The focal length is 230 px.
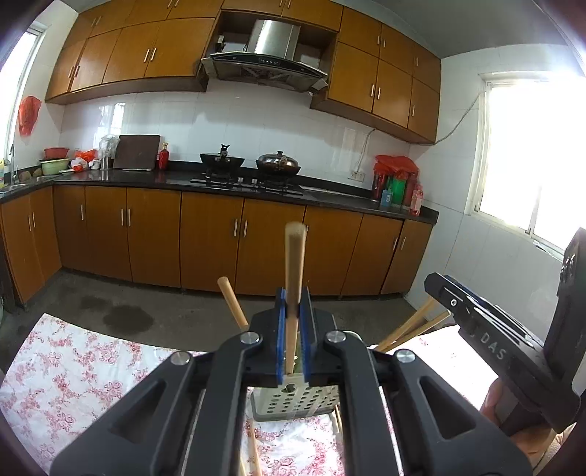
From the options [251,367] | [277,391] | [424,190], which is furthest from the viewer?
[424,190]

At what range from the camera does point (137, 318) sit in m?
1.071

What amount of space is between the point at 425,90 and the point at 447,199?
3.344 feet

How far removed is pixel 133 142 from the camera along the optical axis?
4.542 ft

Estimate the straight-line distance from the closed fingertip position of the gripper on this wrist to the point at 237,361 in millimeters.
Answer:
70

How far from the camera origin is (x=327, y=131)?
1.775 meters

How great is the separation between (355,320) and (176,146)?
6.379 ft

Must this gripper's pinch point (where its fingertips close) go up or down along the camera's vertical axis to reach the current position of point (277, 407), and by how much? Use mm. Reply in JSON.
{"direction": "down", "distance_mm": 190}

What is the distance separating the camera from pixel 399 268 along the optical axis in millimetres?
1725

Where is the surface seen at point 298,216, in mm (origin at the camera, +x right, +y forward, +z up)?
(43, 1383, 136)

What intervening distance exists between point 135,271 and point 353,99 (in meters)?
1.960

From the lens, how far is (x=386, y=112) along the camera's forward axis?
1451mm

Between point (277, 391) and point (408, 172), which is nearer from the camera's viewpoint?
point (277, 391)

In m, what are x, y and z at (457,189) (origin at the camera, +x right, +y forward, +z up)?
(1.334, 1.414, 0.394)

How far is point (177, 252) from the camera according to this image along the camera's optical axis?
128.8 cm

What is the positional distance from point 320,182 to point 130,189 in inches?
58.26

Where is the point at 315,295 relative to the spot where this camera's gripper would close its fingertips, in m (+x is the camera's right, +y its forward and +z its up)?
(0.182, 1.573, -0.401)

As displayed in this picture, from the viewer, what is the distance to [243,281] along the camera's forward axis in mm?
1459

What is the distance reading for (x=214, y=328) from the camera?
3.957 ft

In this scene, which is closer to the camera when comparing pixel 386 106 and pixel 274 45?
pixel 274 45

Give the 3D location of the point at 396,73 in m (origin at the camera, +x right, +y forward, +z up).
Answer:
(0.866, 1.333, 1.368)

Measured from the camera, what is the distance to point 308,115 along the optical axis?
1695mm

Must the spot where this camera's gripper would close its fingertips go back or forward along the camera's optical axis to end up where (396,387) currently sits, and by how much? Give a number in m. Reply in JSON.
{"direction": "back", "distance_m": 0.075}

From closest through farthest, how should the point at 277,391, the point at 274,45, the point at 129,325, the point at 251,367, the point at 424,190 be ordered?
the point at 251,367 → the point at 277,391 → the point at 129,325 → the point at 274,45 → the point at 424,190

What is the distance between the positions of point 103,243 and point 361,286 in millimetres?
1953

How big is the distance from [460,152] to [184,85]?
2222 mm
